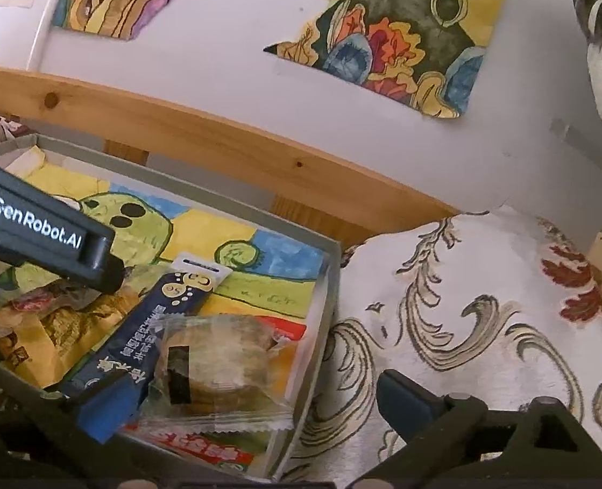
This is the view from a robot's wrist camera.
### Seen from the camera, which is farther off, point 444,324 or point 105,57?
point 105,57

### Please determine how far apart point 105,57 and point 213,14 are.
14.1 cm

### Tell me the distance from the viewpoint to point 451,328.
22.4 cm

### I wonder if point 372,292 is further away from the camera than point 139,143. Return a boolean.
false

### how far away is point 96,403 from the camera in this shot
9.4 cm

